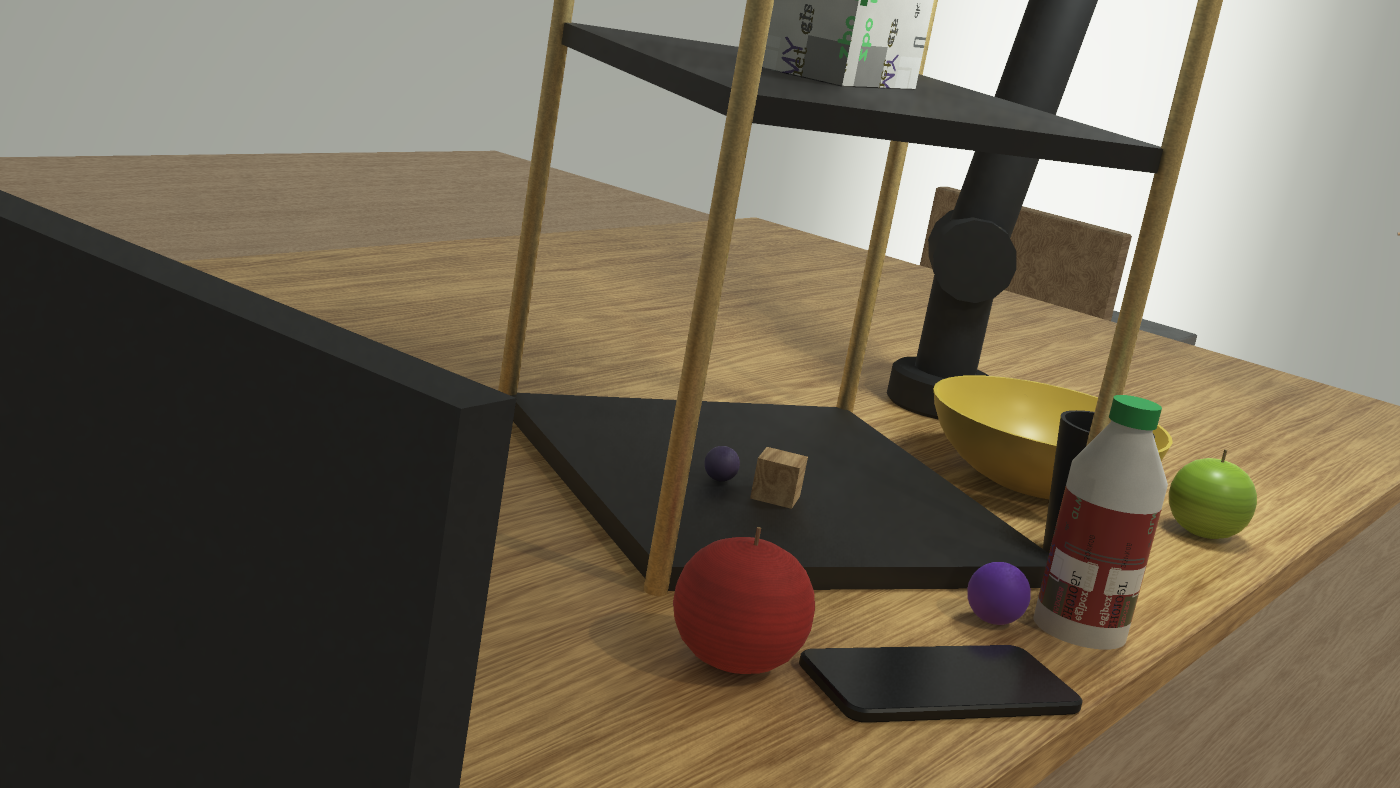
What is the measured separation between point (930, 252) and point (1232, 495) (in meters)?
0.375

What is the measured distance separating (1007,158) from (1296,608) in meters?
2.248

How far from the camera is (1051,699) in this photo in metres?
0.923

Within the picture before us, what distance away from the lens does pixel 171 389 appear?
0.459 metres

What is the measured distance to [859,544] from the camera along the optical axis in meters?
1.088

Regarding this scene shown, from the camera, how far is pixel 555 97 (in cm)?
121.1

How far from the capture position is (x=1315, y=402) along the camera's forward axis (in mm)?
1820

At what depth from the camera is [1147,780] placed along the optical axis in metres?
2.500

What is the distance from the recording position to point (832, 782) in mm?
806

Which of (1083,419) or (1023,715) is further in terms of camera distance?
(1083,419)

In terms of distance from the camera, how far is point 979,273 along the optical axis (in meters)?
1.448

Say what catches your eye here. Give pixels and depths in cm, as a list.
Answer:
- phone [938,683]: 91.8 cm

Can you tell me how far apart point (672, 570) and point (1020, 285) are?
2.871 metres

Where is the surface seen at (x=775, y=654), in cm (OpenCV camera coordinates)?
(4.1, 14.1, 87.9)

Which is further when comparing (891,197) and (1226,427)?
(1226,427)

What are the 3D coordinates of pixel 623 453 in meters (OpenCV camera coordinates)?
(-0.056, 0.043, 1.186)

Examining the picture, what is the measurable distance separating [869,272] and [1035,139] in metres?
0.380

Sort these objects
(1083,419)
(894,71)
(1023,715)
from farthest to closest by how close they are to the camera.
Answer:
(1083,419) → (894,71) → (1023,715)
